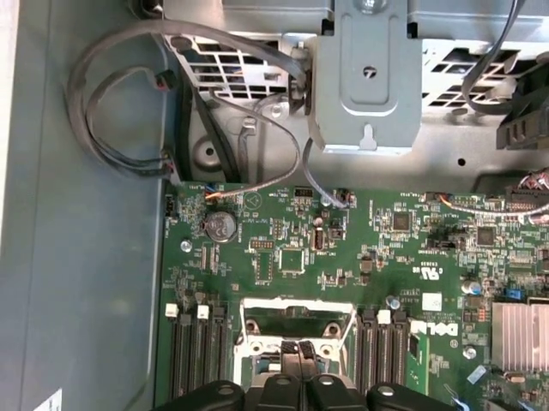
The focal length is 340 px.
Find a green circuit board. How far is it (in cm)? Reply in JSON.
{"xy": [269, 243], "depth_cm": 23.2}
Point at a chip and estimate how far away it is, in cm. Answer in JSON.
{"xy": [401, 218], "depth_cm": 23.1}
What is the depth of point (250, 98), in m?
0.241
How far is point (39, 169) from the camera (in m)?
0.115
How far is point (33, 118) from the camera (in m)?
0.111
